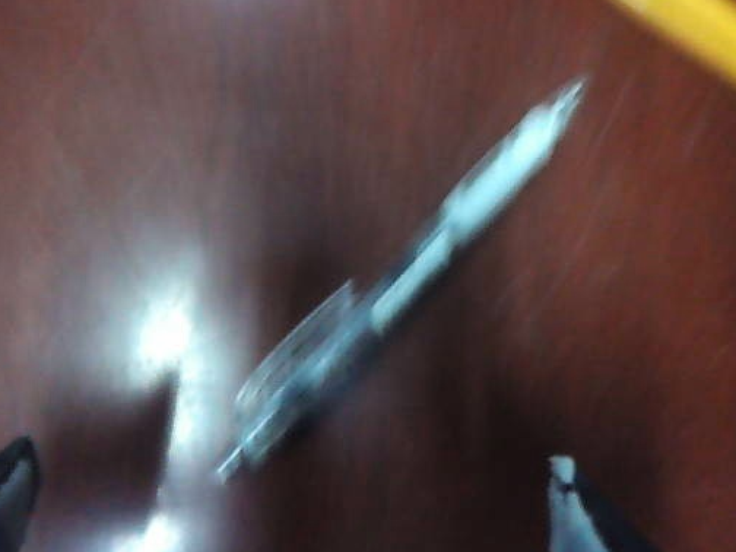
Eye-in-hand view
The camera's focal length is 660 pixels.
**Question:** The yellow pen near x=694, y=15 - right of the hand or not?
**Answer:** yes

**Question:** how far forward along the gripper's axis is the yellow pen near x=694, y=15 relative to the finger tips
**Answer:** about 6 in

